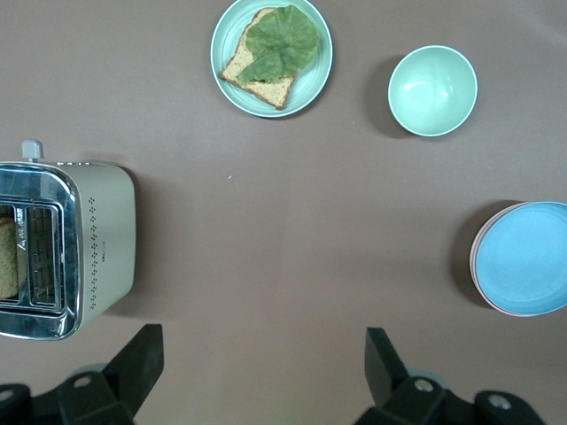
Input: What's the depth to the spot at (149, 202)?
(A) 41.1 centimeters
(B) 62.6 centimeters
Output: B
Input: Judge whether the spot at (125, 274) lies more than 46 centimeters away from the camera.
(A) Yes
(B) No
Output: A
Input: i need the depth for the spot at (538, 289)
(A) 59.3 centimeters
(B) 26.4 centimeters
(C) 39.5 centimeters
Output: A
Input: Camera distance of the spot at (282, 178)?
(A) 60.7 centimeters
(B) 100.6 centimeters
(C) 166.5 centimeters
Output: A
Input: Estimate depth: the spot at (363, 167).
(A) 59.8 centimeters
(B) 108.8 centimeters
Output: A
Input: Give me the depth of the spot at (356, 258).
(A) 62.2 centimeters
(B) 110.9 centimeters
(C) 19.5 centimeters
(D) 34.9 centimeters
Output: A
